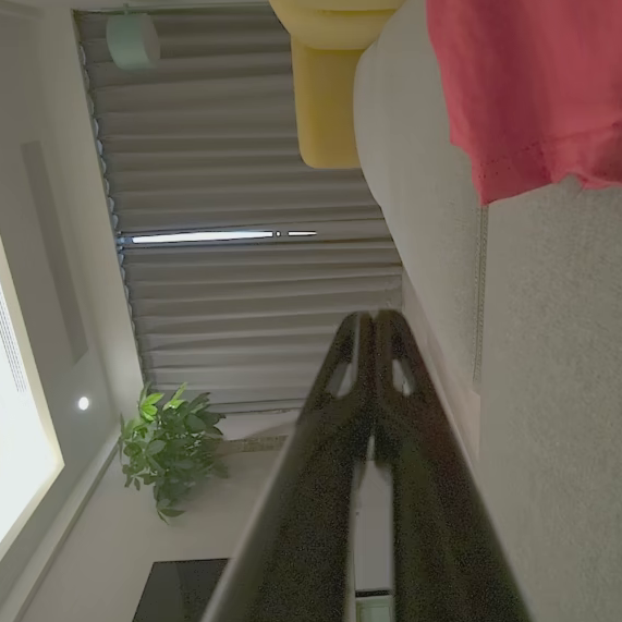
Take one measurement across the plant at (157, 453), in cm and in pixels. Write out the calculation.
Real size ≈ 56.5 cm
Endpoints: (122, 457), (214, 449)
Apparent size = √((214 − 122)² + (457 − 449)²) = 92 px
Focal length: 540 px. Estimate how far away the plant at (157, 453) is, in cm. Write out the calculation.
Depth = focal length × real size ÷ apparent size = 540 × 56.5 ÷ 92 = 331.6 cm
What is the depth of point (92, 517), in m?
3.298
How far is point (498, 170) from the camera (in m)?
0.211
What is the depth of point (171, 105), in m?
3.474
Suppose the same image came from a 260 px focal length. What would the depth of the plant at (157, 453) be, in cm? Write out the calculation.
Depth = focal length × real size ÷ apparent size = 260 × 56.5 ÷ 92 = 159.7 cm
